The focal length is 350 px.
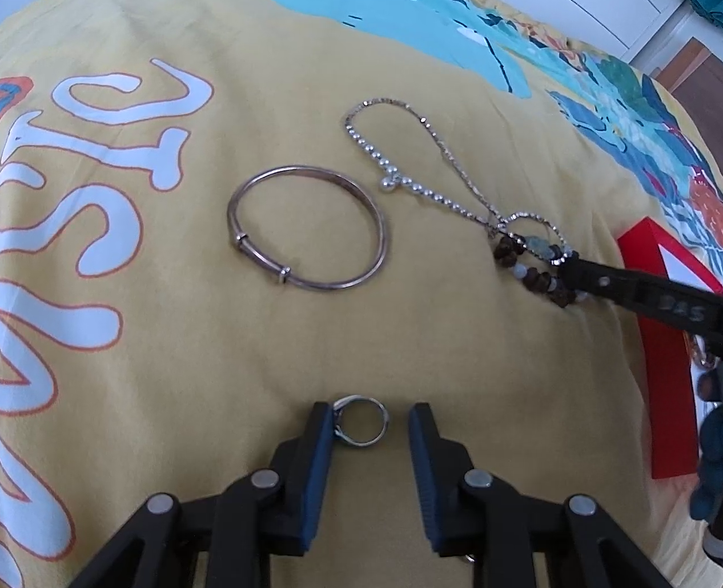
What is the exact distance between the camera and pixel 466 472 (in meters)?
0.075

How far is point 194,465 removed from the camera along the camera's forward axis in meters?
0.084

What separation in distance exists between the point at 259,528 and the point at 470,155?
8.39 inches

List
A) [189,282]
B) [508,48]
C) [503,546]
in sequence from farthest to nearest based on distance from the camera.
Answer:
[508,48]
[189,282]
[503,546]

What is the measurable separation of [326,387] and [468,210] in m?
0.119

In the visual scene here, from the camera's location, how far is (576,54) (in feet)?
2.142

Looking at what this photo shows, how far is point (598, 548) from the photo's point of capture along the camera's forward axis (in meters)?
0.044

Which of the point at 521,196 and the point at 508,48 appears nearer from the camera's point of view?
the point at 521,196

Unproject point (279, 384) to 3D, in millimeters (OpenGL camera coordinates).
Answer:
(-26, -29, -107)

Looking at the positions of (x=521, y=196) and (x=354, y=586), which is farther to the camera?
(x=521, y=196)

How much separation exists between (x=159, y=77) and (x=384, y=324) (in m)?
0.187

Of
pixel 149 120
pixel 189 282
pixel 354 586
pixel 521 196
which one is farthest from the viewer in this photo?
pixel 521 196

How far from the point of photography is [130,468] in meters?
0.075

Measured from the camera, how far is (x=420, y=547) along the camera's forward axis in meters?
0.093

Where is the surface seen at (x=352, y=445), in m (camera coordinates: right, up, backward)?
(-0.003, -0.049, -0.106)

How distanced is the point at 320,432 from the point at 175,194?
0.354 feet

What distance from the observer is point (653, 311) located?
114mm

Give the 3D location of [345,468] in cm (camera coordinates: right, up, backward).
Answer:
(-0.5, -5.5, -10.1)

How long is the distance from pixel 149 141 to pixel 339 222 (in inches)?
3.92

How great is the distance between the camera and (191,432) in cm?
8.8

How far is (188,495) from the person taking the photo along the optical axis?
0.258ft

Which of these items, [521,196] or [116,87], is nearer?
[116,87]

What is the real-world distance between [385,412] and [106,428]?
9.1 cm
